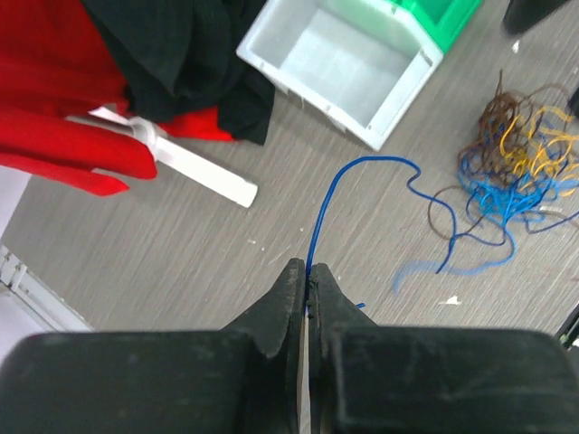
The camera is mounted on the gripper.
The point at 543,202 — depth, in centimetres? approximately 38.7 cm
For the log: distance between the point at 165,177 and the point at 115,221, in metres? approximately 0.101 m
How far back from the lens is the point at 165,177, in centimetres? approximately 54.3 cm
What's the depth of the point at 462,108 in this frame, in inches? approximately 16.4 in
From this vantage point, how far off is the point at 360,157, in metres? approximately 0.452 m
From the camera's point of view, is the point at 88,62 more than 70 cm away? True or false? false
